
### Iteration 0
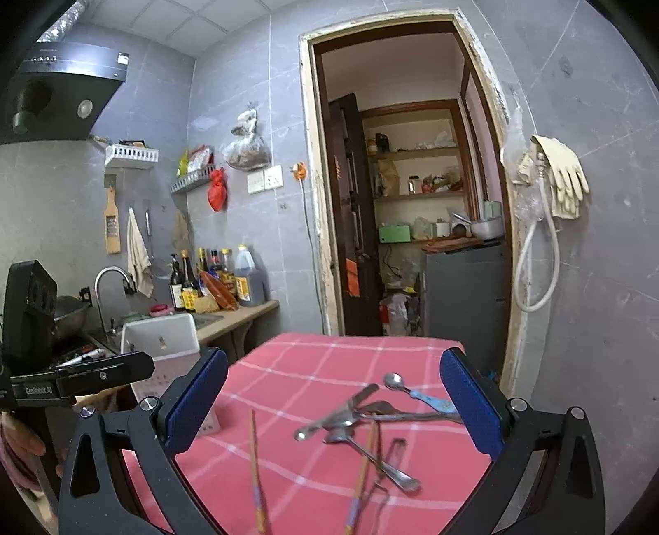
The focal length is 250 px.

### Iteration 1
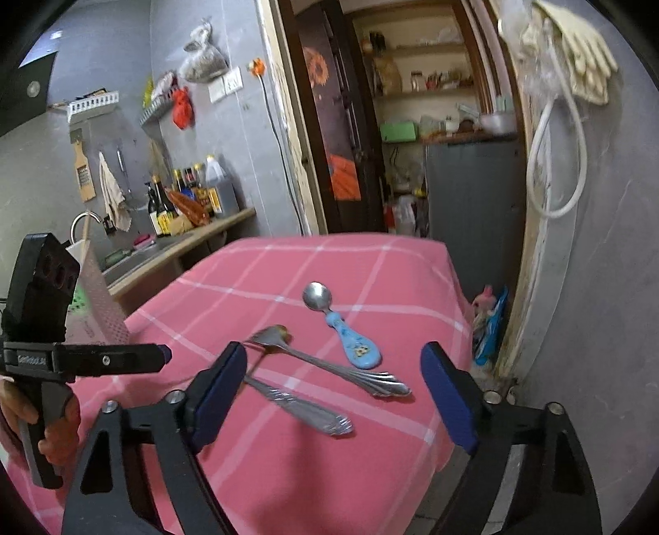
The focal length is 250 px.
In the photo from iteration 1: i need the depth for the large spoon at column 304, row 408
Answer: 0.5 feet
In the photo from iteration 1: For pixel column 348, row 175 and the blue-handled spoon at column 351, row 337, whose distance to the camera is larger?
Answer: pixel column 348, row 175
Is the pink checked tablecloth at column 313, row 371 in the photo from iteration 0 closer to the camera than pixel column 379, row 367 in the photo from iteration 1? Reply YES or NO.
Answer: NO
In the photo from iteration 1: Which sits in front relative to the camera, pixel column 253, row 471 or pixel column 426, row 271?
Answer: pixel column 253, row 471
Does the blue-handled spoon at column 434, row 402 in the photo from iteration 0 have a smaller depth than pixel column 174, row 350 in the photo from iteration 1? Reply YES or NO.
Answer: NO
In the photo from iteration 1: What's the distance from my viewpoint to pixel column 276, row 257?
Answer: 1.3 feet
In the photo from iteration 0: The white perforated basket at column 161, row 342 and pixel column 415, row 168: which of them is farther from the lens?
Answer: pixel column 415, row 168
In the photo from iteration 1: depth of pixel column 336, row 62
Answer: 3.7 feet
